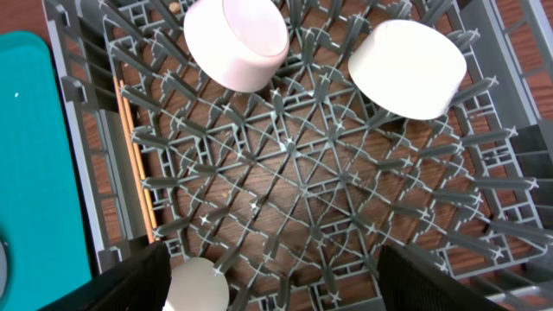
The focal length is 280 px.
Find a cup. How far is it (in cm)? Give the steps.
Position in the image: (408, 63)
Endpoints: (362, 44), (454, 92)
Apparent span = √((454 - 362)² + (92 - 44)²) = 104 px
True span ≈ 10.2 cm
Distance from the camera = focal length × true span / apparent span = 280 × 10.2 / 104 = 27.5 cm
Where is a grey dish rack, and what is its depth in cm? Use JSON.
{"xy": [92, 52], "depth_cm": 36.2}
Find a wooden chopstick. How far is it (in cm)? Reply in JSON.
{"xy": [141, 195], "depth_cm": 35.4}
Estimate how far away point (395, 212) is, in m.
0.343
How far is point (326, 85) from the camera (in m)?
0.297
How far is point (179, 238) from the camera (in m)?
0.360
